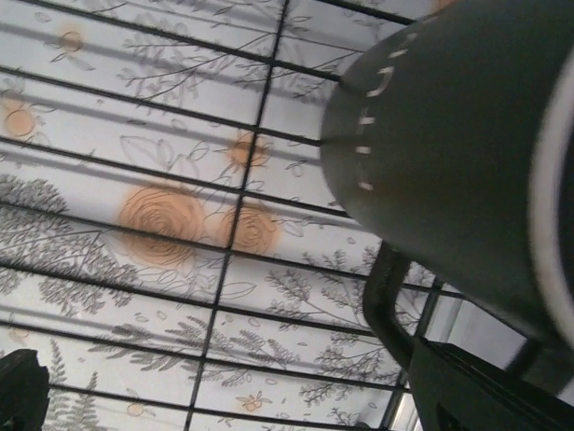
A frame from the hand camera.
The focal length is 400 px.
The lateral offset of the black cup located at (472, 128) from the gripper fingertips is 4.3 centimetres to the right.
